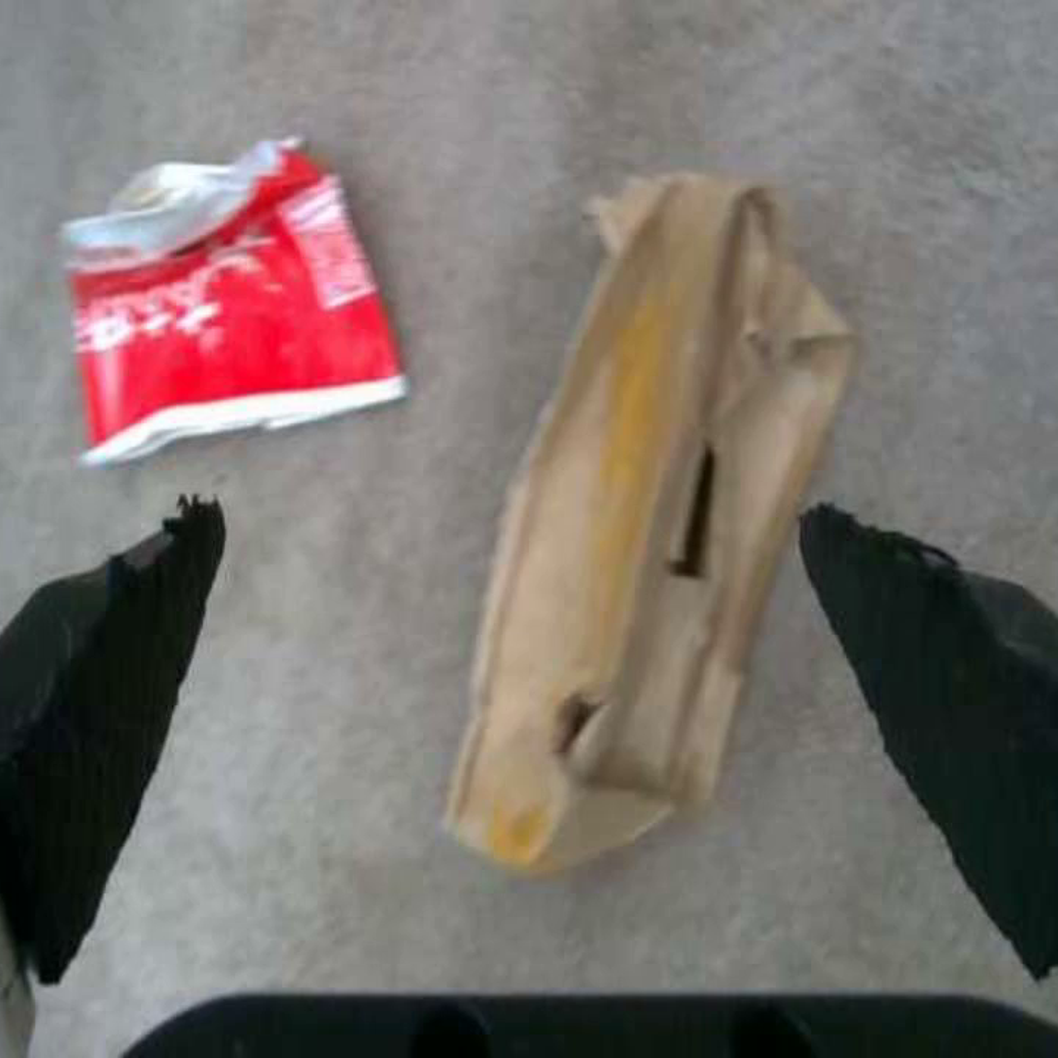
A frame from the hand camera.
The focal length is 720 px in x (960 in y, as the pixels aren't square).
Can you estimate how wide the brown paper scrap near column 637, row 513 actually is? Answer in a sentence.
The estimated width of the brown paper scrap near column 637, row 513 is 3.9 inches.
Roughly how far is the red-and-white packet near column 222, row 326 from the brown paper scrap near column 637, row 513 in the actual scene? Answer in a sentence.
The straight-line distance between the red-and-white packet near column 222, row 326 and the brown paper scrap near column 637, row 513 is 8.0 inches.
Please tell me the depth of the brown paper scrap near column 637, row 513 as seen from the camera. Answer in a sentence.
The distance between the lens and the brown paper scrap near column 637, row 513 is 8.4 inches.
